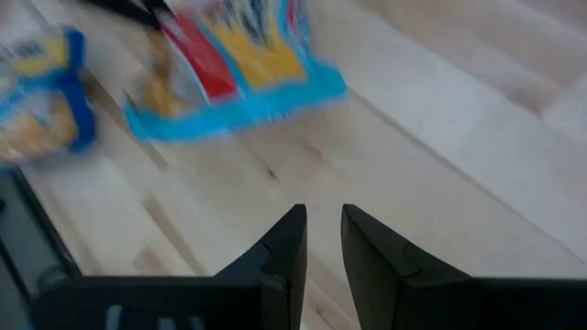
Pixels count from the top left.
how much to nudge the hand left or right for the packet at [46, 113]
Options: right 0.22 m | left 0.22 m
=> left 0.22 m
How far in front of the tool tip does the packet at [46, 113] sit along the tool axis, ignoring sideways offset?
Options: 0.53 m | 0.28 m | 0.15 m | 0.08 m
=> 0.15 m
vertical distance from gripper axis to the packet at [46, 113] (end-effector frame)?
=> Up 0.01 m.
